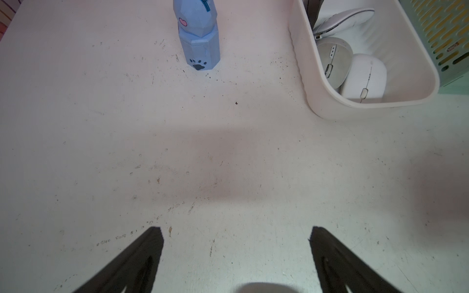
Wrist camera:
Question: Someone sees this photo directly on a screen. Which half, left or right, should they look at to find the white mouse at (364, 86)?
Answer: right

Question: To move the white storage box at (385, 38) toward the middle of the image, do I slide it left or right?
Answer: left

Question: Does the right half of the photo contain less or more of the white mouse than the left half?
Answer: more

